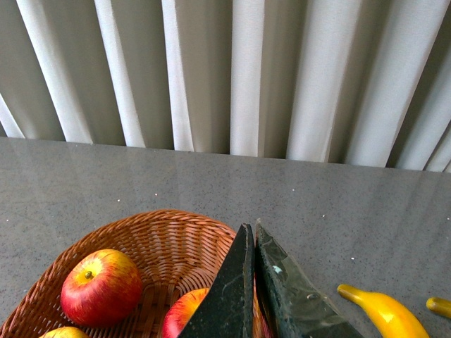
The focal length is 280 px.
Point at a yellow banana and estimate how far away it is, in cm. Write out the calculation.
Pixel: (392, 318)
Edge pixels: (373, 322), (395, 300)
Span in pixels = √((395 − 373)² + (322 − 300)²) = 31 px
Real span ≈ 3.5 cm
Depth = focal length × real span ÷ span in pixels = 280 × 3.5 ÷ 31 = 31.6 cm
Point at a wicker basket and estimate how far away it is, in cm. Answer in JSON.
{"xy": [177, 248], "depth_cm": 37.0}
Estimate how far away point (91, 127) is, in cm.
65.7
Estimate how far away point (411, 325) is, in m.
0.283
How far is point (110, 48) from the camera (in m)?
0.518
